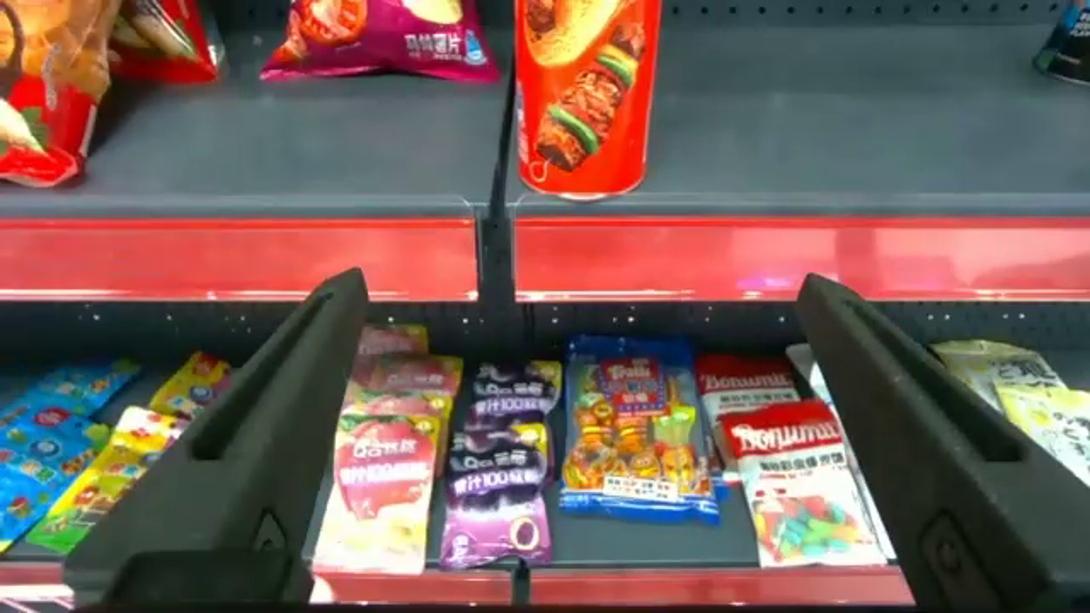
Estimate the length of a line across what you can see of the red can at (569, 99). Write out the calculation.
Physical size: about 5.8 cm
Edges: (520, 99), (651, 99)
Size in the image = 651 - 520 = 131 px
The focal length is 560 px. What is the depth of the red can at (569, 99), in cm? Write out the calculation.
Distance = focal length * physical size / size in the image = 560 * 5.8 / 131 = 24.8 cm
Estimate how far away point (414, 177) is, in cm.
28.1
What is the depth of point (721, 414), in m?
0.64
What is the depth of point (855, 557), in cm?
54.3
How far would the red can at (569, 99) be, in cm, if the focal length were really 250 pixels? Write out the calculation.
Distance = focal length * physical size / size in the image = 250 * 5.8 / 131 = 11.1 cm
